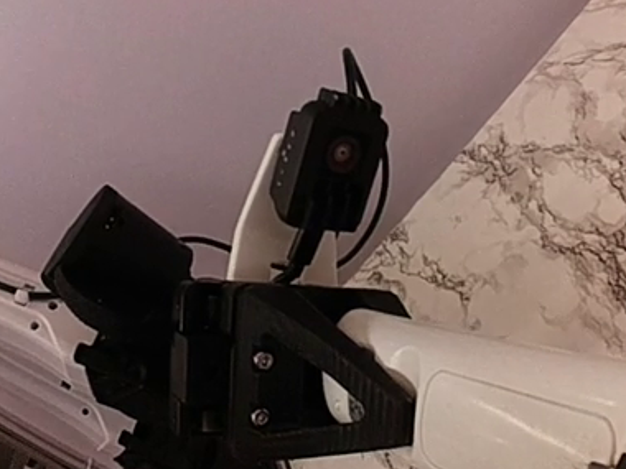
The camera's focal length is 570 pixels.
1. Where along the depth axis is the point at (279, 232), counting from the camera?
~0.235 metres
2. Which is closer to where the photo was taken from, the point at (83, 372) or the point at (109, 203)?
the point at (109, 203)
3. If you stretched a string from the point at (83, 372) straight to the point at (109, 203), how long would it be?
~0.125 metres
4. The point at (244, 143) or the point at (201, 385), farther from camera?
the point at (244, 143)
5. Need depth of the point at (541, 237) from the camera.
~0.437 metres
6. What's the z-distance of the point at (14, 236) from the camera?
~0.612 metres
